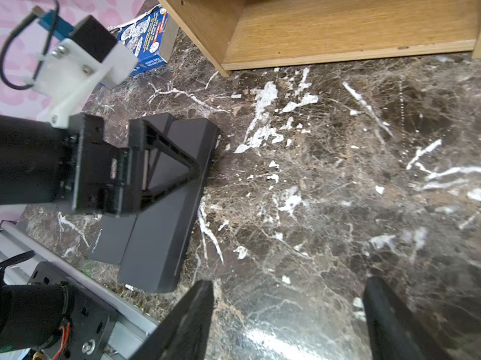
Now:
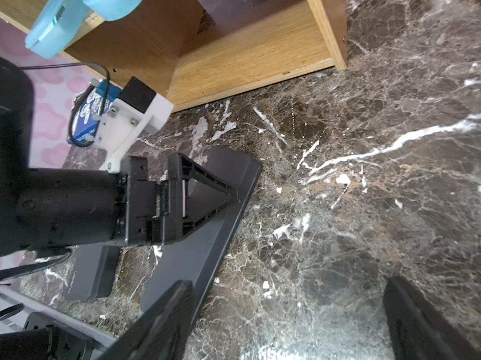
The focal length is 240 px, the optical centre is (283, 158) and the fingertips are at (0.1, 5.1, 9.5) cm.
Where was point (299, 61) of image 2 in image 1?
[424, 36]
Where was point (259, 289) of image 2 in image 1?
[348, 306]
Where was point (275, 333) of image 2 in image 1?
out of view
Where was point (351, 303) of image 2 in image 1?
out of view
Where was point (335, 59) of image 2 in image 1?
out of view
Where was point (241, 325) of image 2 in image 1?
[320, 343]
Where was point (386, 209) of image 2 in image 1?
out of view
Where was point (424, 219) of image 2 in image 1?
out of view
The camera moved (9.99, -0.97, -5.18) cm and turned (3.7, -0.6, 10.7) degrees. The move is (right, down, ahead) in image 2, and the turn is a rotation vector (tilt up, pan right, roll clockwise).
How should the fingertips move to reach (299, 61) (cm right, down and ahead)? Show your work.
Match in image 1: (424, 36)
Lens distortion: small
With the camera's turn undone = (424, 36) rotated by (-3.7, 0.6, -10.7) degrees = (400, 31)
Shift in x = 400 − 299 = 101 px
Pixels from centre = 400 − 283 = 117 px
Depth = (focal length × move right − pixels from centre × move ahead) / shift = (240 × 9.99 − 117 × (-5.18)) / 101 = (2397.6 − (-606.06)) / 101 = 3003.66 / 101 = 29.7 cm
Right of the camera ≈ 2.0 cm
Down from the camera ≈ -11.3 cm
Offset = (right, down, depth) − fingertips = (2.0, -11.3, 29.7) − (0.1, 5.1, 9.5) = (1.9, -16.4, 20.2) cm
Would the fingertips close on that exact spot? no
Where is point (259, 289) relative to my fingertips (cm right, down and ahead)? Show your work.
Match in image 1: (348, 306)
Lens distortion: small
With the camera's turn undone = (348, 306) rotated by (-3.7, 0.6, -10.7) degrees = (383, 313)
Shift in x = 383 − 259 = 124 px
Pixels from centre = 383 − 283 = 100 px
Depth = (focal length × move right − pixels from centre × move ahead) / shift = (240 × 9.99 − 100 × (-5.18)) / 124 = (2397.6 − (-518)) / 124 = 2915.6 / 124 = 23.5 cm
Right of the camera ≈ -2.4 cm
Down from the camera ≈ 12.1 cm
Offset = (right, down, depth) − fingertips = (-2.4, 12.1, 23.5) − (0.1, 5.1, 9.5) = (-2.5, 7.0, 14.0) cm
Would the fingertips close on that exact spot? no
